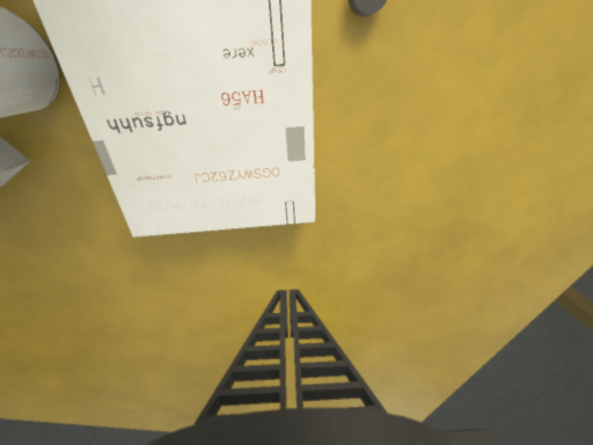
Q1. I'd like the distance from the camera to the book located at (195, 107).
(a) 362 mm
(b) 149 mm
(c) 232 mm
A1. (b)

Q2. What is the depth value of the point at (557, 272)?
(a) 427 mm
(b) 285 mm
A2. (b)

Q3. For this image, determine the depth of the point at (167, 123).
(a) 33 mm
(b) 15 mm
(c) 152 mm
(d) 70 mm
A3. (c)

